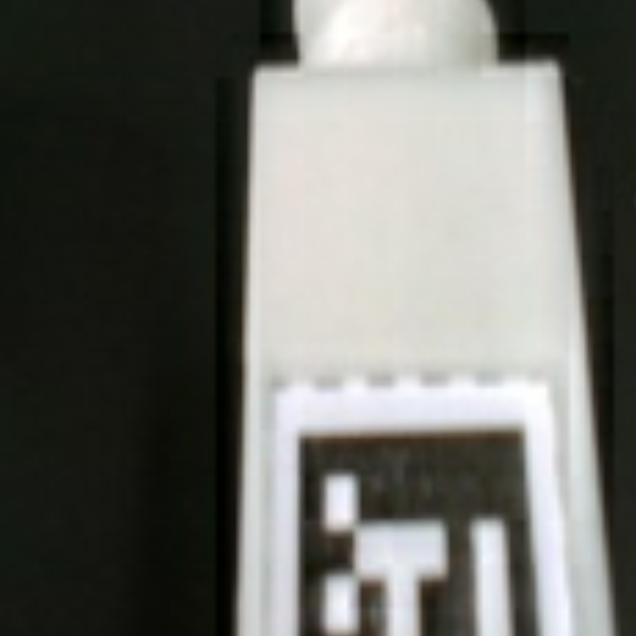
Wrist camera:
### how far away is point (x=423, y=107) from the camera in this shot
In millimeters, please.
77 millimeters

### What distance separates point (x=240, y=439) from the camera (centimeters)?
10.7 centimeters

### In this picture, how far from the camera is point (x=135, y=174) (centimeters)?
11.8 centimeters

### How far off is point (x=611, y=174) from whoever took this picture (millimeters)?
113 millimeters

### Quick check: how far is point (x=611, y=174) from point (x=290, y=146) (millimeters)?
56 millimeters

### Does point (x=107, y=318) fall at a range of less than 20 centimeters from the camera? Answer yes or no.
yes

